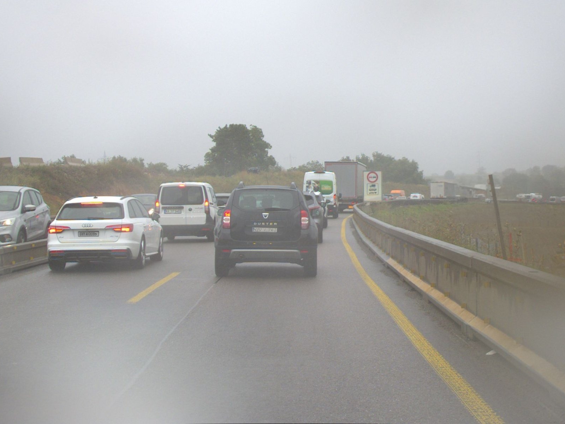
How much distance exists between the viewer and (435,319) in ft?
46.9

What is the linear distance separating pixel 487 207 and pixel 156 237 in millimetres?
10477

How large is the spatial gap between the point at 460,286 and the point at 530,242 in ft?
3.13

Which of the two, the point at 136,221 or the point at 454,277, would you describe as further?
the point at 136,221

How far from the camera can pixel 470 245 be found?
14241 mm

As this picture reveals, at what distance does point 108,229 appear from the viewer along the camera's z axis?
72.5 feet

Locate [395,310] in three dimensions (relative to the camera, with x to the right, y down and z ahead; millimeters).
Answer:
(1339, 1154, 14352)

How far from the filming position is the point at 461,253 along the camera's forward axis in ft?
46.8

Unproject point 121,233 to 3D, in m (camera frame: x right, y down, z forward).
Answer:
(-2.94, 0.38, 22.08)

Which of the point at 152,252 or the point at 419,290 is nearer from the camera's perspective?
the point at 419,290

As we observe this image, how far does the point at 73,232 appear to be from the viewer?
870 inches

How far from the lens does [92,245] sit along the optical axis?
866 inches

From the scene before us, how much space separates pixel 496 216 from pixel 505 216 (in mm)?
98

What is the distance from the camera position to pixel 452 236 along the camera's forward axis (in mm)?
14287

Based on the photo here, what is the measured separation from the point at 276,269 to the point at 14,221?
8779 millimetres

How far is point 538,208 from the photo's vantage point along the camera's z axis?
14114 millimetres

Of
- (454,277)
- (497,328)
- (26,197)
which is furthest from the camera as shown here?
(26,197)

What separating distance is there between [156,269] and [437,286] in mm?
8470

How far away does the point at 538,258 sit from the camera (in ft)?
46.3

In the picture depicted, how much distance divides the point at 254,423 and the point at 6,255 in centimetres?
1477

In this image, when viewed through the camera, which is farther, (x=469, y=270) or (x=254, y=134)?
(x=254, y=134)

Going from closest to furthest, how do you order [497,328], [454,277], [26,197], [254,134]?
[497,328]
[454,277]
[254,134]
[26,197]

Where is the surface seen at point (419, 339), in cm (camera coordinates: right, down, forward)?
(162, 149, 1429)
